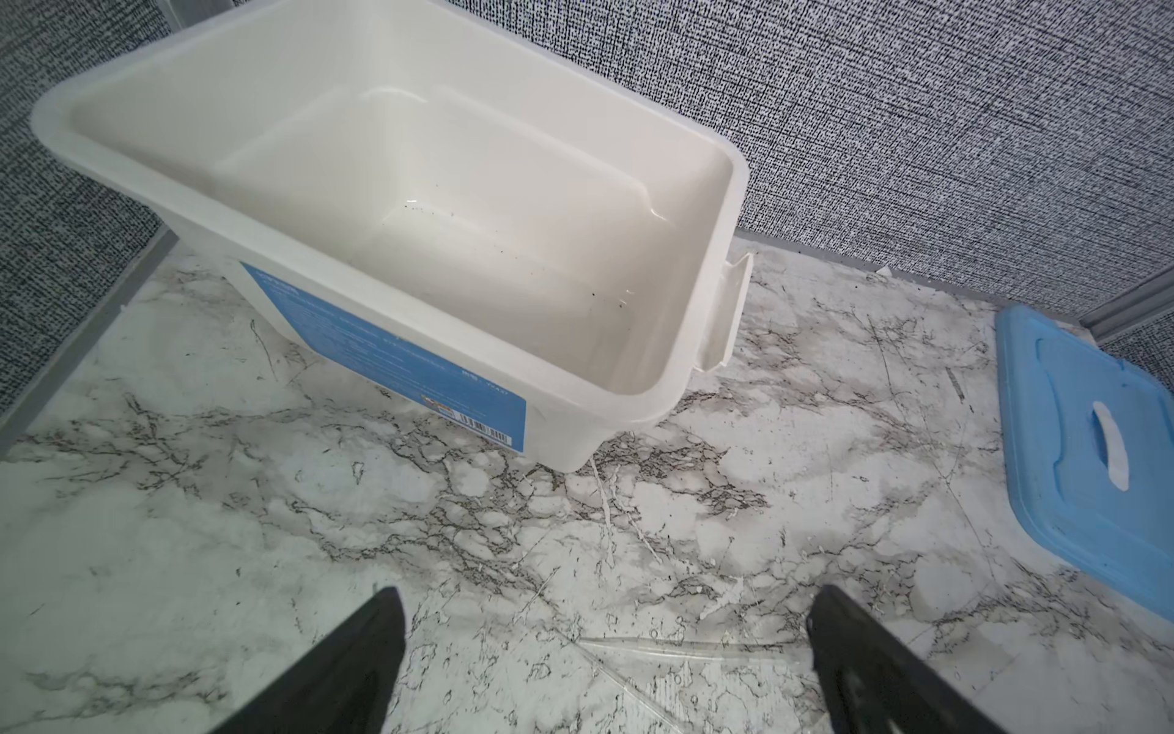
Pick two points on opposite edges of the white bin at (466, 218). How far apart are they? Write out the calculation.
Actual size ≈ 34.7 cm
Opposite edges: (131, 53), (731, 349)
Size in the image = √((731 − 131)² + (349 − 53)²) = 669 px
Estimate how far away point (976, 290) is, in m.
0.620
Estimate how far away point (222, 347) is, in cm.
32.5
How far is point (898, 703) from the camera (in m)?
0.065
